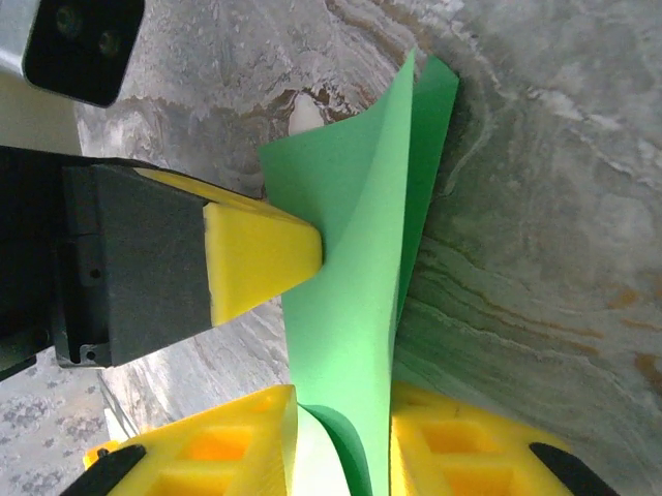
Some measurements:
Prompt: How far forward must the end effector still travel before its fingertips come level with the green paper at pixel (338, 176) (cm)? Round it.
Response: About 5 centimeters

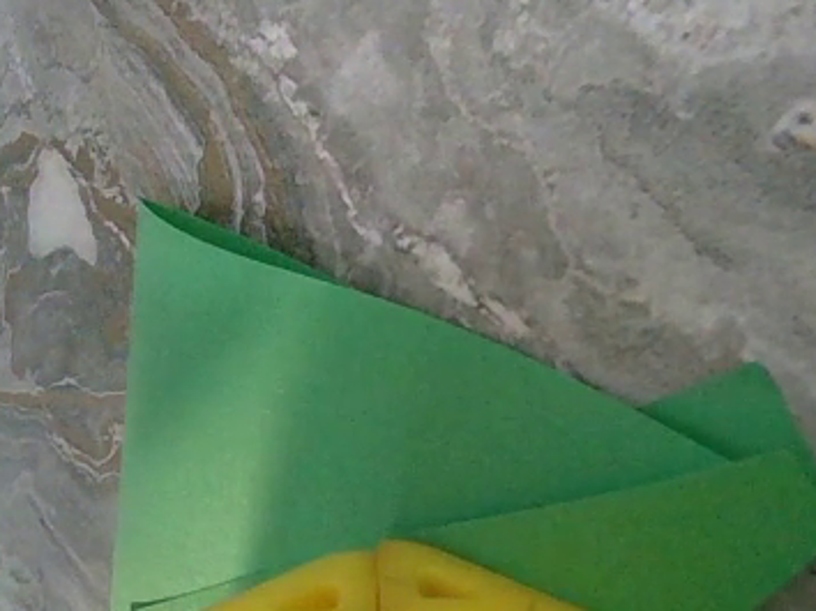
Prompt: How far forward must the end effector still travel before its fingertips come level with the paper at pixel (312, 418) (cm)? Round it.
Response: About 1 centimeter

